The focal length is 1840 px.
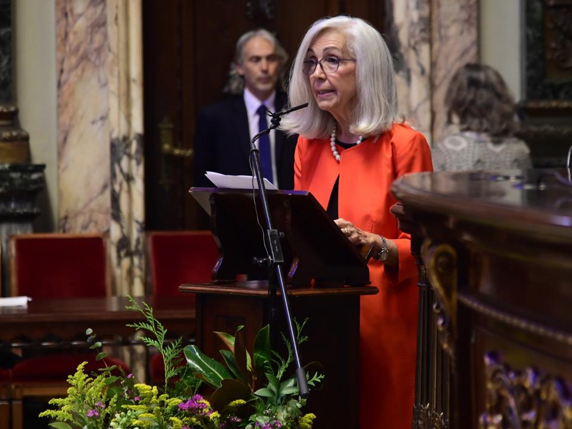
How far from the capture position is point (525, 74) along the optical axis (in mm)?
11933

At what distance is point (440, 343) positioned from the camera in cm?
415

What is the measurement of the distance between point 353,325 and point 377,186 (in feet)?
2.12

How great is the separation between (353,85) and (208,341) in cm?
118

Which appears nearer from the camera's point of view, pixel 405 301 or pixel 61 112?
pixel 405 301

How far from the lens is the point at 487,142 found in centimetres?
993

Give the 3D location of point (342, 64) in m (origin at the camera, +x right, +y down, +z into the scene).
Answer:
(0.20, -0.53, 6.54)

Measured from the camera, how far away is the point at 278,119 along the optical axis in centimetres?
529

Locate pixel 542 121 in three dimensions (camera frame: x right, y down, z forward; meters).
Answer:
(1.66, -0.60, 11.88)

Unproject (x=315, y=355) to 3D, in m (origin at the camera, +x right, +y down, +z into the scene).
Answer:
(0.09, 0.44, 5.73)

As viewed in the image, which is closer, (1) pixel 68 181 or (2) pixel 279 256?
(2) pixel 279 256

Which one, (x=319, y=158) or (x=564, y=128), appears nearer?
(x=319, y=158)

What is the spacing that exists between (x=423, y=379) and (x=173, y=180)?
794 centimetres

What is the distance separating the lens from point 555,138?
11.7 meters

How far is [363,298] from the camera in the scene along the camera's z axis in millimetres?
6364

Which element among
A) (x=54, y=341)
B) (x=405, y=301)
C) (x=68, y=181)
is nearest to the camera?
(x=405, y=301)

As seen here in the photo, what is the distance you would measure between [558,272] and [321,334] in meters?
3.20

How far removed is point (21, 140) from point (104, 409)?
6.87m

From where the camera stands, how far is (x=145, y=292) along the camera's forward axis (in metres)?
11.5

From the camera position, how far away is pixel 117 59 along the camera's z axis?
11.7 meters

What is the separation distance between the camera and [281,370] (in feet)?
15.9

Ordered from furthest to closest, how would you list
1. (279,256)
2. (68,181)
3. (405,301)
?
(68,181) > (405,301) > (279,256)

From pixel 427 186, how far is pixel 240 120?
26.4ft
